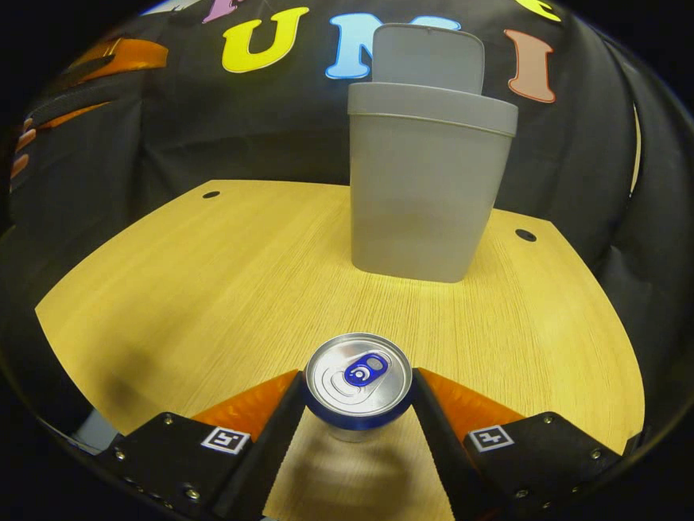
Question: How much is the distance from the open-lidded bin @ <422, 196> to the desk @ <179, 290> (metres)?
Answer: 0.371

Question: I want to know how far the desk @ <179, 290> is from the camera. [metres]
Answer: 0.320

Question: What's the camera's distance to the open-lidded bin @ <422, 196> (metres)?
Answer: 0.282

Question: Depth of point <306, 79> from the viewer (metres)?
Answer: 0.516

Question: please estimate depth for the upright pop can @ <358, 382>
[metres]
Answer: 0.122

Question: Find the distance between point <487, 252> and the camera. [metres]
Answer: 0.408

